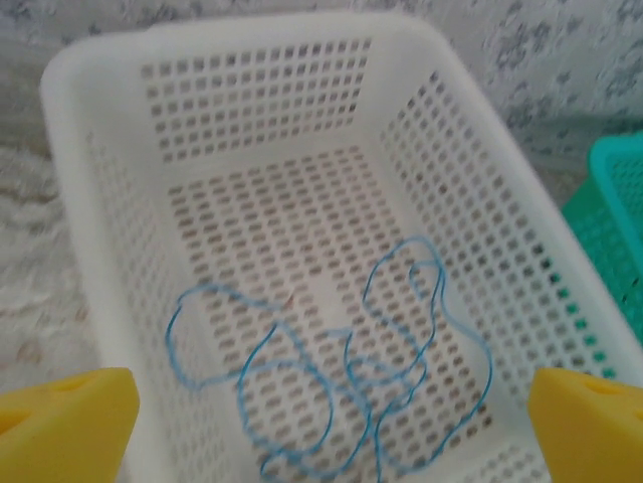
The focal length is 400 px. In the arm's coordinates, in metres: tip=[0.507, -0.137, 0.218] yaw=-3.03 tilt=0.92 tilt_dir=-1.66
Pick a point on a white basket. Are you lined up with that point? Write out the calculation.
White basket: pixel (242, 30)
Spot straight below the gripper: (258, 416)
Gap right in the image ≈ -0.037 m
Gap up in the image ≈ 0.217 m
Image right, in the arm's axes = (cos(yaw), sin(yaw)) = (cos(-3.03), sin(-3.03)) = (-0.994, -0.111)
Image up, in the arm's axes = (-sin(yaw), cos(yaw)) = (0.111, -0.994)
Move = gap right × image right + gap up × image up = -0.037 × (-0.994, -0.111) + 0.217 × (0.111, -0.994) = (0.061, -0.212) m
New position = tip + move = (0.507, -0.137) + (0.061, -0.212) = (0.568, -0.349) m
Length of the move = √(0.061² + (-0.212)²) = 0.221 m
Lined up (within 0.02 m)? 0.221 ≥ 0.02, so no
